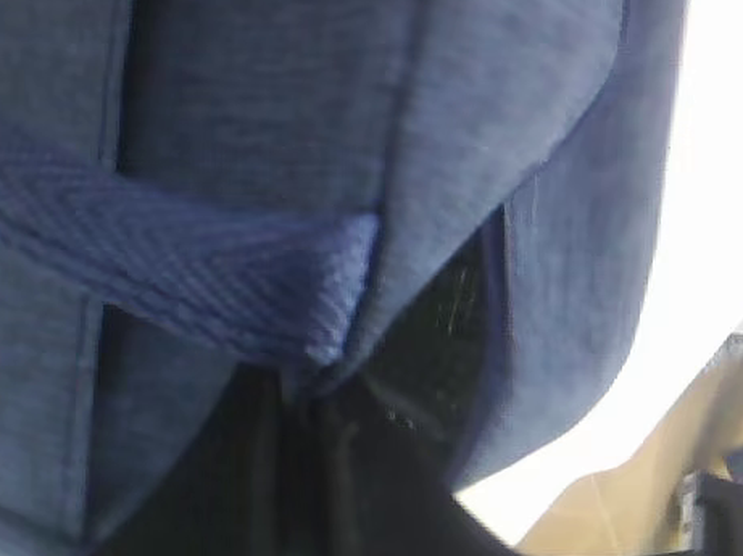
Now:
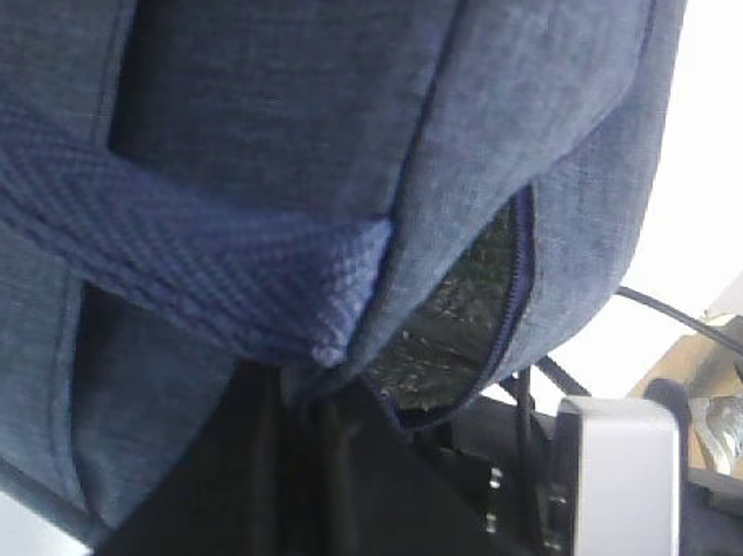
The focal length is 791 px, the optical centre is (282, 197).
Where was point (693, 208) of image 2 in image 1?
[707, 242]
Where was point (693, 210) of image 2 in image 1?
[707, 243]
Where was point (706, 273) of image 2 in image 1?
[722, 307]
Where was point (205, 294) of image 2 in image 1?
moved
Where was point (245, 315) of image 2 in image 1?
moved
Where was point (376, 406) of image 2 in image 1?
on the gripper
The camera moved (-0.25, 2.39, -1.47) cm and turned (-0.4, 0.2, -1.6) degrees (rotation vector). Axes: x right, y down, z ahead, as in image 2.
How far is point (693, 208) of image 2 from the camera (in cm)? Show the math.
In image 1: (707, 242)
Lens distortion: small
Corrected for the turn = (707, 242) rotated by (0.4, -0.2, 1.6) degrees = (702, 248)
Parallax in y = 248 - 208 = 40 px
Pixels from centre = 248 - 197 = 51 px
Depth = (focal length * move down - pixels from centre * move ahead) / parallax = (791 * 2.39 - 51 * (-1.47)) / 40 = (1890.49 - (-74.97)) / 40 = 1965.46 / 40 = 49.1 cm
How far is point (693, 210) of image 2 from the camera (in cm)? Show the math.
In image 1: (707, 243)
Lens distortion: small
Corrected for the turn = (707, 243) rotated by (0.4, -0.2, 1.6) degrees = (702, 249)
Parallax in y = 249 - 210 = 39 px
Pixels from centre = 249 - 197 = 52 px
Depth = (focal length * move down - pixels from centre * move ahead) / parallax = (791 * 2.39 - 52 * (-1.47)) / 39 = (1890.49 - (-76.44)) / 39 = 1966.93 / 39 = 50.4 cm
